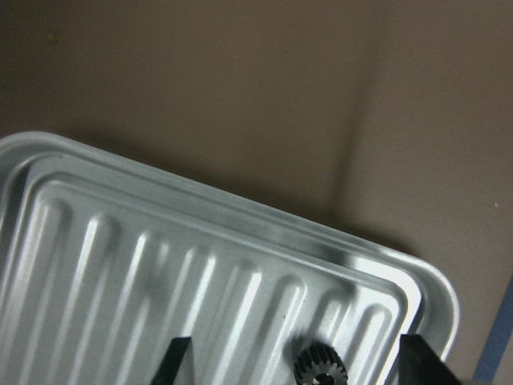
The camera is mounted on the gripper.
Tell me the up/down offset of the small dark toothed bearing gear relative to the end effector's line of sight in the wrist image. I need it in centimetres.
Answer: 0.7 cm down
How far are the fingers' ends from the ribbed silver tray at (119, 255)?
A. 8.2 cm
B. 5.0 cm
Answer: A
The gripper needs to line up with the small dark toothed bearing gear; what side-to-side move does that take? I need it in centimetres.
Answer: 1.0 cm to the right
For this image, determine the depth of the small dark toothed bearing gear.
A. 26.6 cm
B. 16.1 cm
Answer: B
